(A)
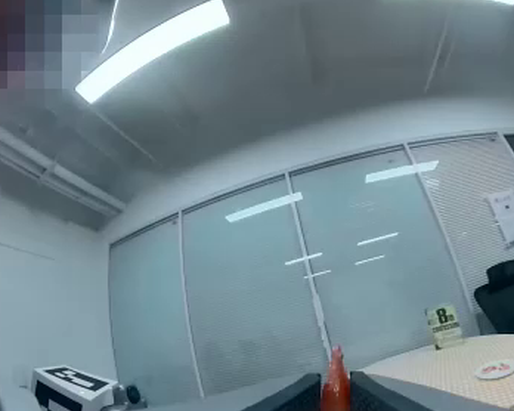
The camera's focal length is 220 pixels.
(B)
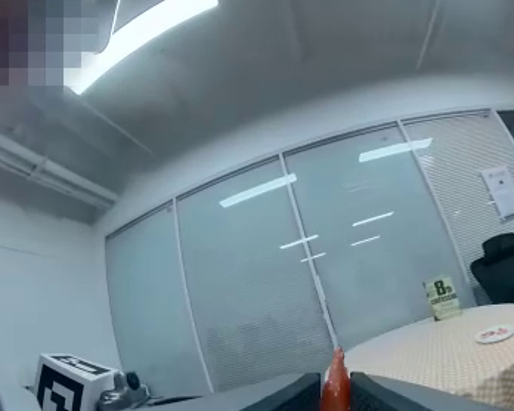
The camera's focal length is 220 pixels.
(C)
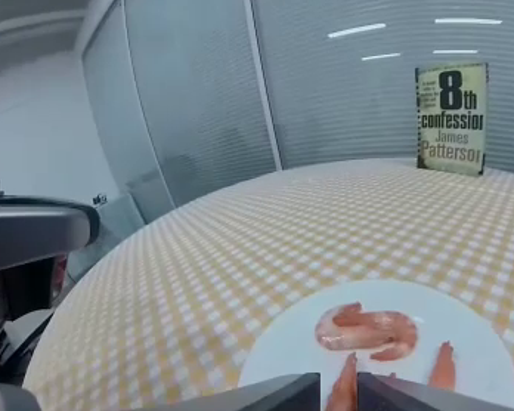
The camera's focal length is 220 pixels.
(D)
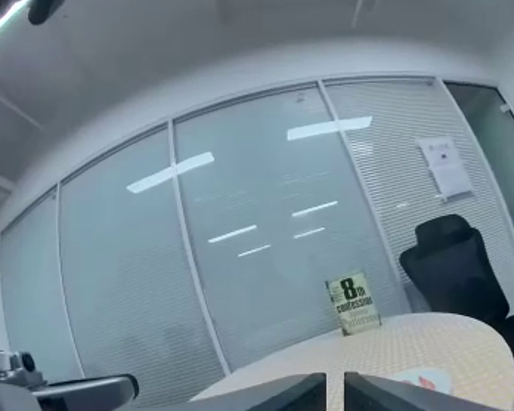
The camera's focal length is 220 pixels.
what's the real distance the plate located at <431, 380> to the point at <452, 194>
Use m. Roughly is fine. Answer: 1.4
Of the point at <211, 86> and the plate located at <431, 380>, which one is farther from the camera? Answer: point at <211, 86>
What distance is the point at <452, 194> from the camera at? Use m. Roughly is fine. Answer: 1.1
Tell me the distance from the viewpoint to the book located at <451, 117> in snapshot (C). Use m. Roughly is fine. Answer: 0.4
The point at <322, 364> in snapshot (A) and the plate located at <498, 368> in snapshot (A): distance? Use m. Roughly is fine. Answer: 1.1
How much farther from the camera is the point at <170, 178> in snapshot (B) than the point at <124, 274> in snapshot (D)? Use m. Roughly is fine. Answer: 1.1
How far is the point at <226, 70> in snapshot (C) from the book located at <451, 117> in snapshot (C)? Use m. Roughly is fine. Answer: 1.0
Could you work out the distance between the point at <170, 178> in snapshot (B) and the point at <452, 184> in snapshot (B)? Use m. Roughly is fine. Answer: 2.6
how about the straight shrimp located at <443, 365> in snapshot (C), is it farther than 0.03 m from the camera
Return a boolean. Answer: true
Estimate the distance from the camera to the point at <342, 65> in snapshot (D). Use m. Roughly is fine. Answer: 1.7
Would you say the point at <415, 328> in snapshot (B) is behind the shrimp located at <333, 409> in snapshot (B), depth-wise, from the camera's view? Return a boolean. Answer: true
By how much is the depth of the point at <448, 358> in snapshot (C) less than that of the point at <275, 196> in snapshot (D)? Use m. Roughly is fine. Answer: 1.3
